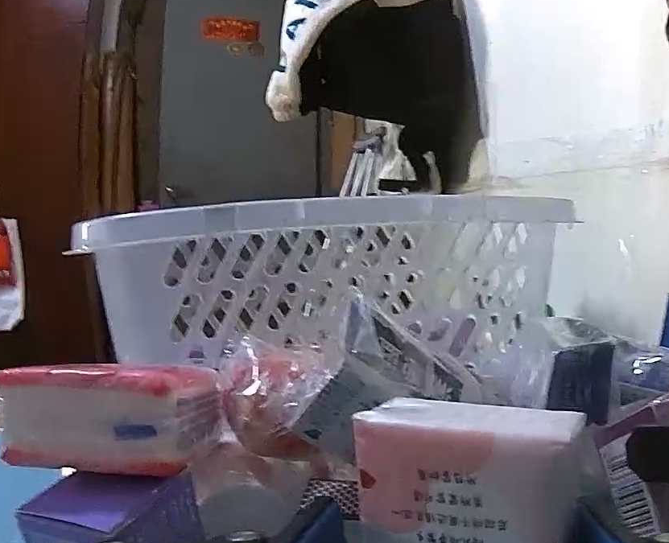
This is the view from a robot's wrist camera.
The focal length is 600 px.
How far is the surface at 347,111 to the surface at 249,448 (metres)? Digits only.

1.31

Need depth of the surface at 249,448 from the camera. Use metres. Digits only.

0.18

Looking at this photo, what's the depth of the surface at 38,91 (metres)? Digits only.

2.19

